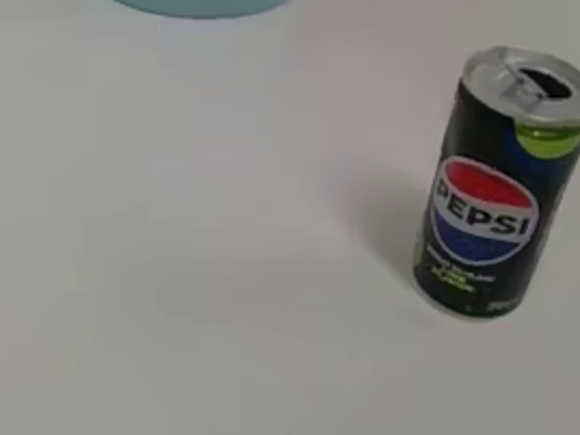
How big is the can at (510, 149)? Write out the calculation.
Physical size ≈ 11.2 cm
Edges: (456, 312), (542, 54)
Apparent size = √((542 − 456)² + (312 − 54)²) = 272 px
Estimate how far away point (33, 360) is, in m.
0.314
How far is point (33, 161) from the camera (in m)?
0.409
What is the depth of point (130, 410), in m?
0.301
